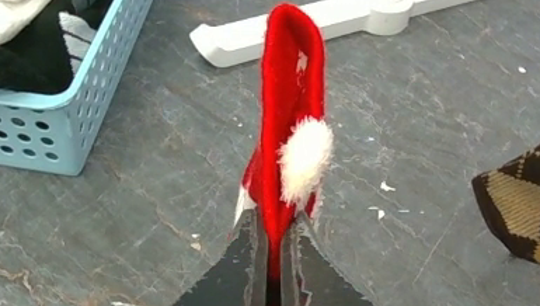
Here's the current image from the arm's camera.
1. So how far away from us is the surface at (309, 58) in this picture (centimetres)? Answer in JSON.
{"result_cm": 15.0}
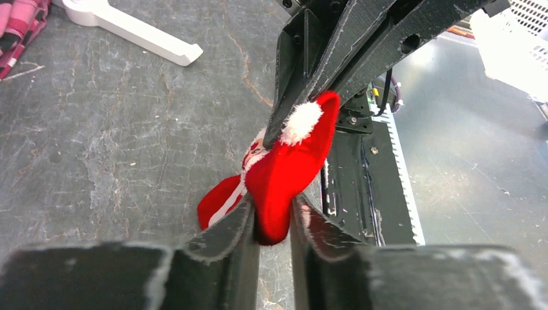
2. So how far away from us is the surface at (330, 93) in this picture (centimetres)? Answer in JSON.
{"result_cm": 12.1}
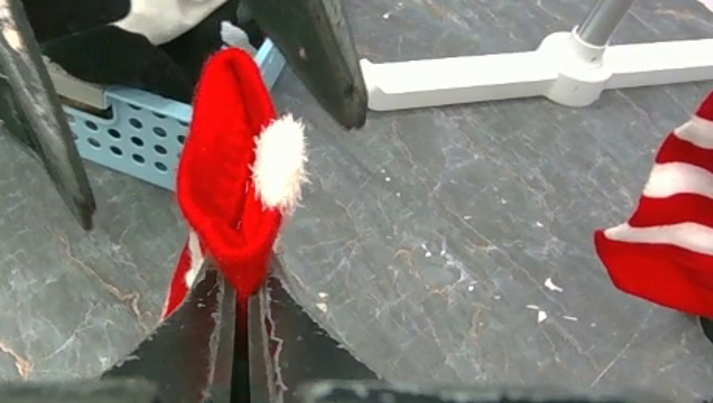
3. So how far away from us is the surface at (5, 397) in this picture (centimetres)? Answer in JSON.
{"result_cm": 3.1}
